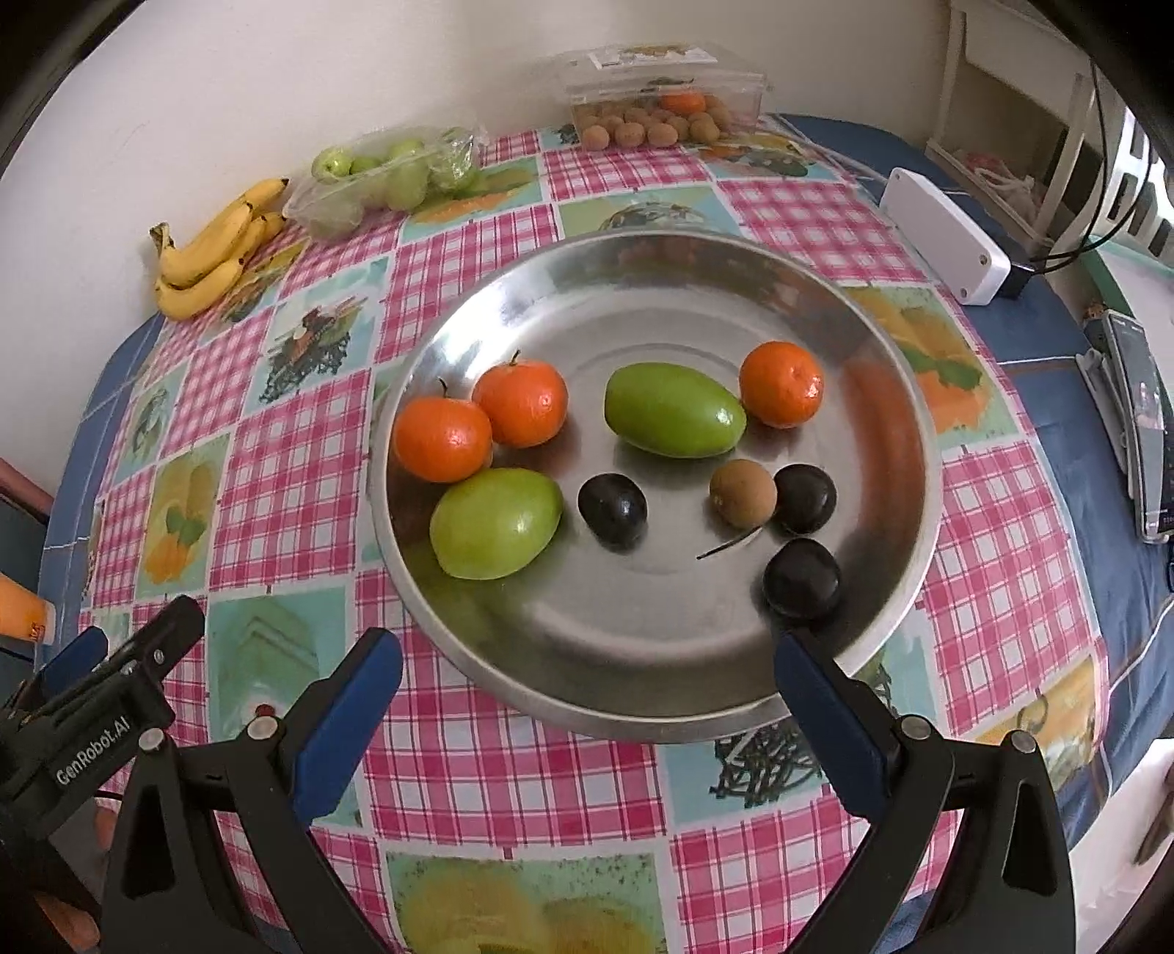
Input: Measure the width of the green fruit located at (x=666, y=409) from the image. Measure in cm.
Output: I'd estimate 3.6 cm.
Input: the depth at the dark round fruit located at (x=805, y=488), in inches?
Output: 6.2 in, roughly.
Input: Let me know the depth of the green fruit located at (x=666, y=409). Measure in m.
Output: 0.164 m.
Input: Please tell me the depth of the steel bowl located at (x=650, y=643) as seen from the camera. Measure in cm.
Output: The steel bowl located at (x=650, y=643) sits about 16.1 cm away.
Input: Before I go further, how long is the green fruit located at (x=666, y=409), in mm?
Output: It's 57 mm long.
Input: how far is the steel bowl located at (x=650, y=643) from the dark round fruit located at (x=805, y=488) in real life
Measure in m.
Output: Straight line: 0.083 m.
